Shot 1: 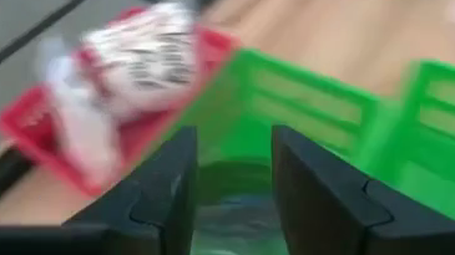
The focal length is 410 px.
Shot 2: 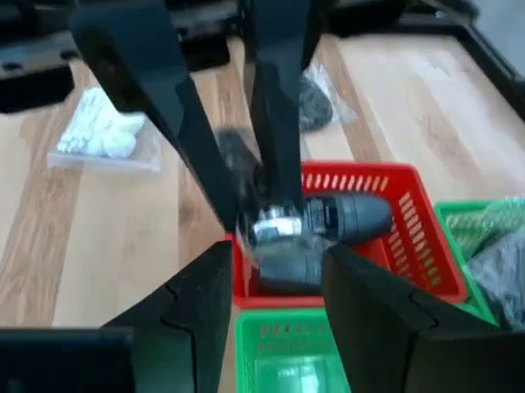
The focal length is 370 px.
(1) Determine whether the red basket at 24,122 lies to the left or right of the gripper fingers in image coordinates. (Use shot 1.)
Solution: Left
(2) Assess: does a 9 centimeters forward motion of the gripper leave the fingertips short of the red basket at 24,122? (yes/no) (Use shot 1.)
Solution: Yes
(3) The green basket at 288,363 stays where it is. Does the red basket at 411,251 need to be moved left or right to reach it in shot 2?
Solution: Left
